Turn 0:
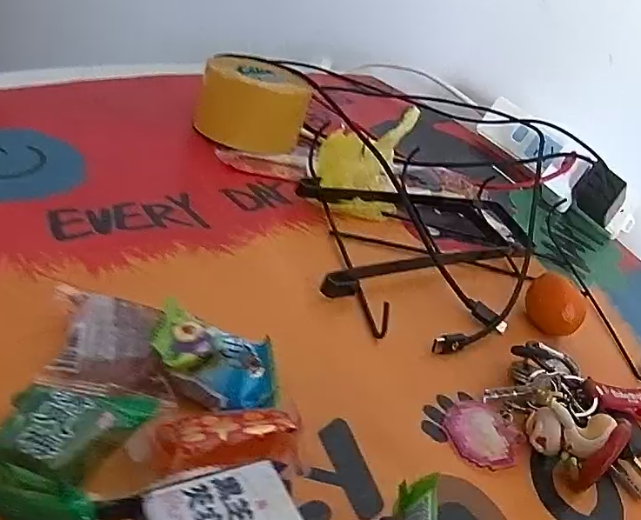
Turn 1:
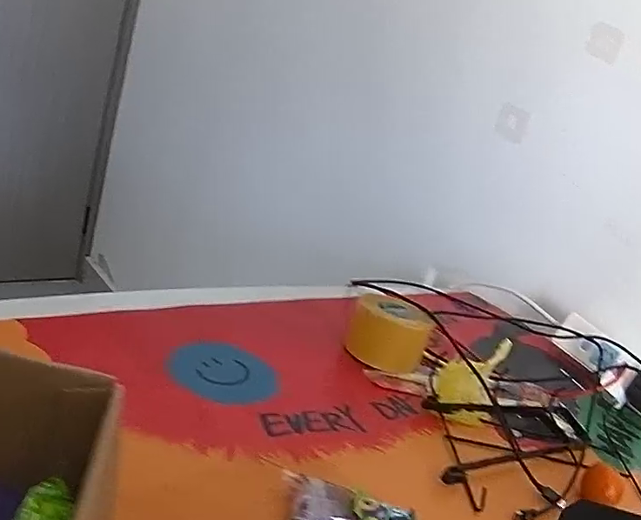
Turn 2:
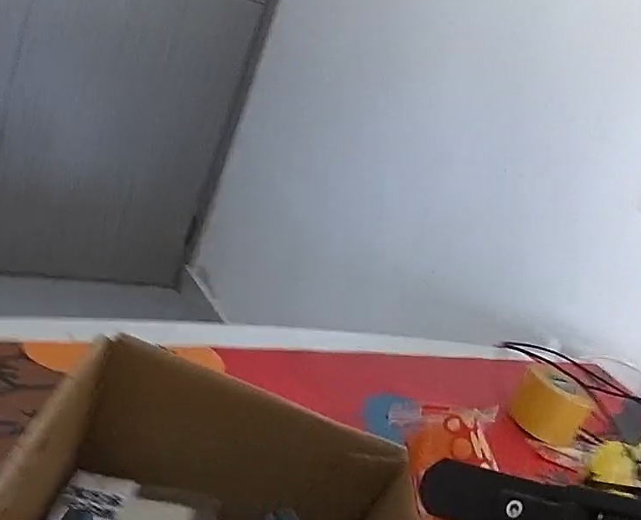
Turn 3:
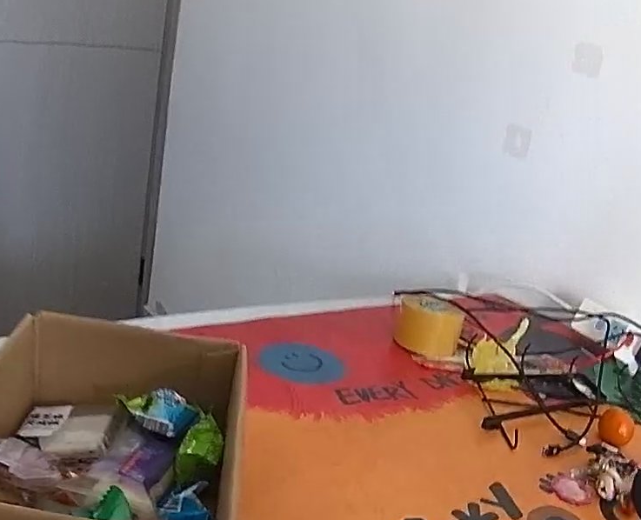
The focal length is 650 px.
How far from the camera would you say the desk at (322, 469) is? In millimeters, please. roughly 496 millimeters
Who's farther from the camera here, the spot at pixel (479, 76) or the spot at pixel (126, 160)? the spot at pixel (126, 160)
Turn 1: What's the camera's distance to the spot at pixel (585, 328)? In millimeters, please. roughly 849 millimeters
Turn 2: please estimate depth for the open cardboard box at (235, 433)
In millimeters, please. roughly 291 millimeters
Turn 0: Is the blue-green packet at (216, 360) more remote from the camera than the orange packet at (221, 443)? yep
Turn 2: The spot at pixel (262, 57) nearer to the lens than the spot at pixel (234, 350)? nope
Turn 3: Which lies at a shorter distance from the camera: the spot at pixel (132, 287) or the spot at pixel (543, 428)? the spot at pixel (543, 428)
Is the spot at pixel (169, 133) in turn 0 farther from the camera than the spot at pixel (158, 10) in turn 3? nope
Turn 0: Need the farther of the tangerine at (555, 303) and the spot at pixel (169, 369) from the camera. the tangerine at (555, 303)
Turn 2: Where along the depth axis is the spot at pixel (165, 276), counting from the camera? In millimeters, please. roughly 2184 millimeters
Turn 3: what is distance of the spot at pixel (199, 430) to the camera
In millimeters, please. roughly 409 millimeters
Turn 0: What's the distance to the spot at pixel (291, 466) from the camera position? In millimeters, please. roughly 247 millimeters
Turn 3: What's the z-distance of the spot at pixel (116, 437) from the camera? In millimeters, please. roughly 391 millimeters
